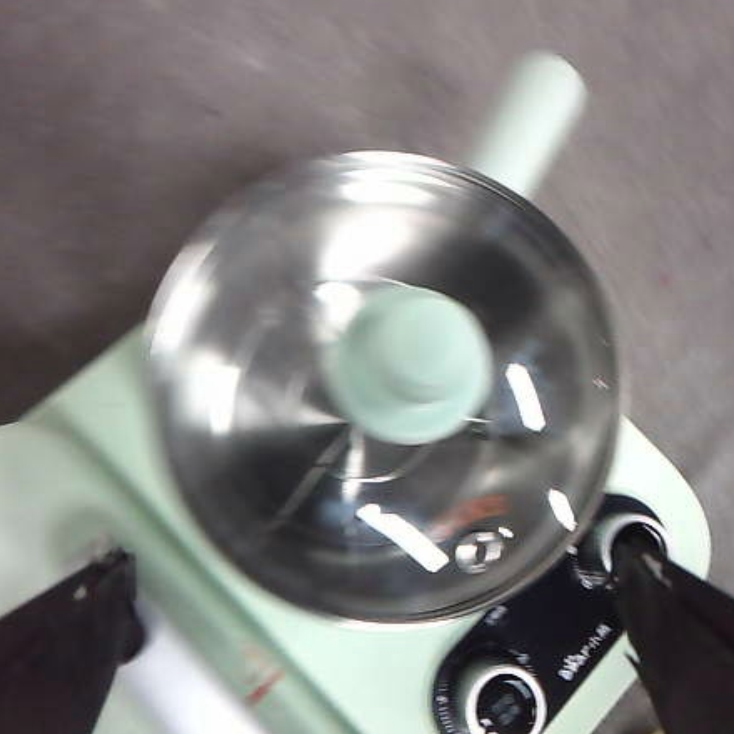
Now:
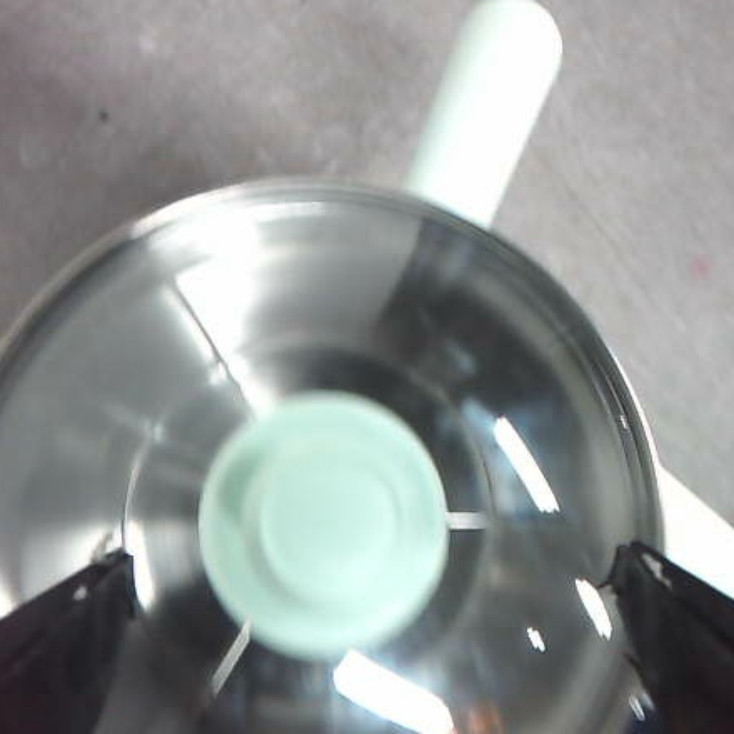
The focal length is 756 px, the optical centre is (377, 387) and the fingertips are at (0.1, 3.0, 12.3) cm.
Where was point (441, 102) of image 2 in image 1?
[493, 123]
